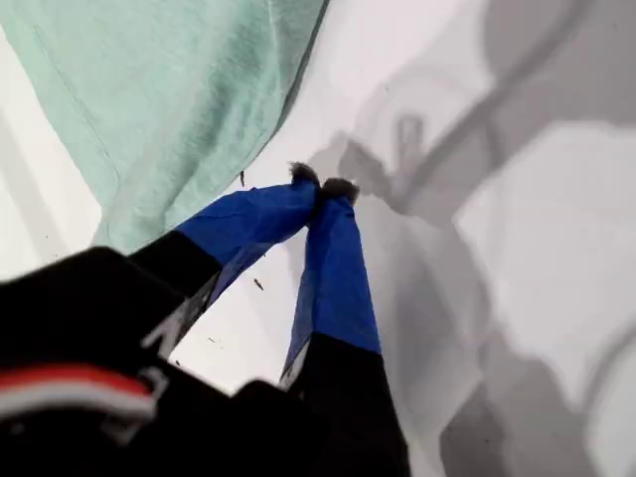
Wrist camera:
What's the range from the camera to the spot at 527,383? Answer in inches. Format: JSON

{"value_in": 6.0}

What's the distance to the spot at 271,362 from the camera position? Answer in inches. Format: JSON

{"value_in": 8.4}

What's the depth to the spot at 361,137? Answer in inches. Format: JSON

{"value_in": 6.6}

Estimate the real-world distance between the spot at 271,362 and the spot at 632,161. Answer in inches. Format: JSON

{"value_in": 6.0}

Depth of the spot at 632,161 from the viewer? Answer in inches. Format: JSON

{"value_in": 5.0}

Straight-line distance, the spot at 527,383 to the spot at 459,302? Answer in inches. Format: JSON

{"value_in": 1.2}

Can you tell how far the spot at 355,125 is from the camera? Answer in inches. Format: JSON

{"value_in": 6.6}

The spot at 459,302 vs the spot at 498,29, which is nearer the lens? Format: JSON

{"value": "spot at 498,29"}

